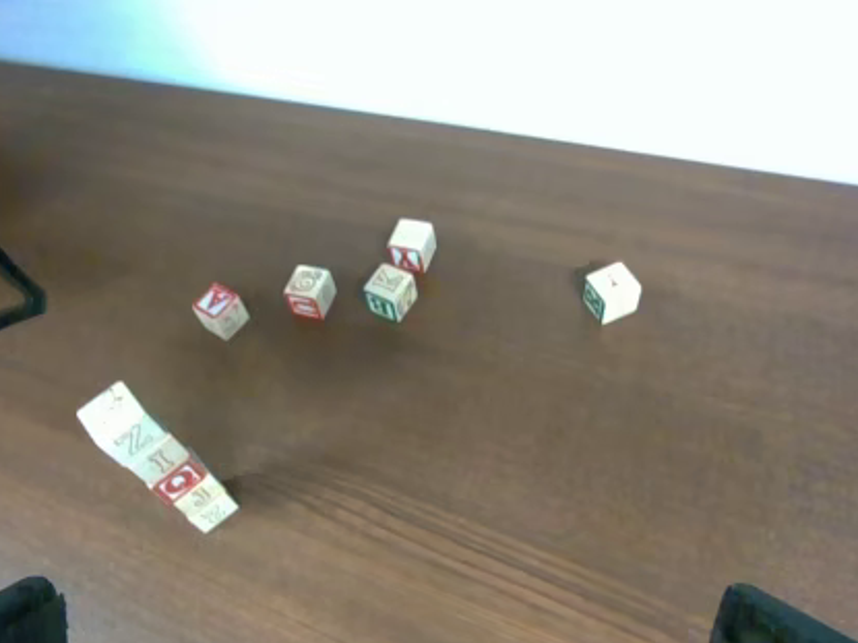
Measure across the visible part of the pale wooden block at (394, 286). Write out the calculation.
Physical size ~ 4.2 cm
Opposite edges: (376, 314), (405, 271)
Size in the image = sqrt((405 - 376)**2 + (314 - 271)**2) = 52 px
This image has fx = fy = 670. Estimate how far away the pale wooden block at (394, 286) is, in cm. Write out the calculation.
Depth = focal length * physical size / size in the image = 670 * 4.2 / 52 = 54.1 cm
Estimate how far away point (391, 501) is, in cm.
47.5
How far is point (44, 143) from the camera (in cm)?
78.1
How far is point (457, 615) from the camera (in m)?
0.426
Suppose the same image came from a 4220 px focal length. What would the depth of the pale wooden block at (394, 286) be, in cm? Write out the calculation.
Depth = focal length * physical size / size in the image = 4220 * 4.2 / 52 = 340.8 cm
